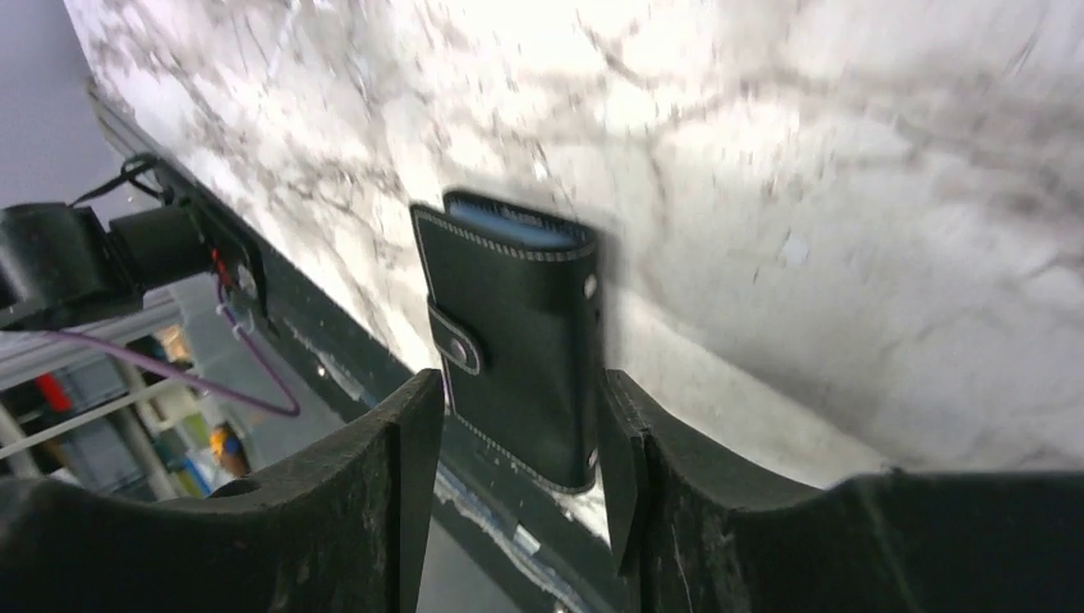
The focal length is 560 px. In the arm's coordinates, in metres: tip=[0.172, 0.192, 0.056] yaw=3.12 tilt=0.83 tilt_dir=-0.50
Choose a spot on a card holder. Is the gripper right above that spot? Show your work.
Card holder: at (509, 258)
Where the gripper would land: (623, 314)
Gap right in the image ≈ -0.028 m
Gap up in the image ≈ 0.018 m
Image right, in the arm's axes = (cos(yaw), sin(yaw)) = (cos(3.12), sin(3.12)) = (-1.000, 0.022)
Image up, in the arm's axes = (-sin(yaw), cos(yaw)) = (-0.022, -1.000)
Move = gap right · image right + gap up · image up = -0.028 · (-1.000, 0.022) + 0.018 · (-0.022, -1.000) = (0.028, -0.019) m
New position = tip + move = (0.172, 0.192) + (0.028, -0.019) = (0.200, 0.173) m
Distance to move = √(0.028² + (-0.019)²) = 0.034 m
Lined up (within 0.02 m)? 0.034 ≥ 0.02, so no
